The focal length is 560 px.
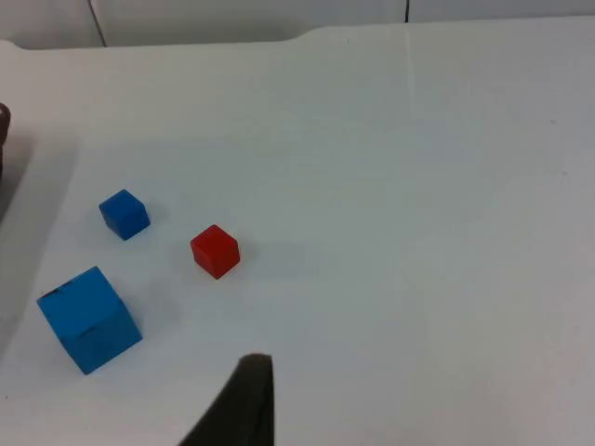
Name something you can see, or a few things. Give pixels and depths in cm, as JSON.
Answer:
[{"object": "large blue block", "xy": [89, 318], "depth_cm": 40.8}]

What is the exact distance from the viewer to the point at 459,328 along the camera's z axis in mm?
436

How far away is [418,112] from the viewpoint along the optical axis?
608mm

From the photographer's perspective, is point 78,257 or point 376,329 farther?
point 78,257

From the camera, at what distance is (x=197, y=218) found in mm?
531

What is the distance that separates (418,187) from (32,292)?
358mm

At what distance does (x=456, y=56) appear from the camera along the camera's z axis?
67.0 centimetres

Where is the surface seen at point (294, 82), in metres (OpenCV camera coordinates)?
(-0.002, -0.183, 0.661)

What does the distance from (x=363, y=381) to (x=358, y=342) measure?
1.26 inches

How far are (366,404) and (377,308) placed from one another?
81mm

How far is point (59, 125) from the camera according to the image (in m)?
0.64

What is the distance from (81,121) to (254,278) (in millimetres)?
308

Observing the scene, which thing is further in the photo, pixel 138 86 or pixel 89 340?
pixel 138 86

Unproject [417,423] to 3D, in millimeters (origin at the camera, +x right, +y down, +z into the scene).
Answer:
(83, 127, 392)

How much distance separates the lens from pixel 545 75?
2.081 ft

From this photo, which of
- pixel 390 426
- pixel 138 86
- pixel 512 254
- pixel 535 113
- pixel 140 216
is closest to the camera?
pixel 390 426

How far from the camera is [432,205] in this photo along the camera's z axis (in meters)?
0.52

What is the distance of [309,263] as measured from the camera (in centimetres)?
48.7
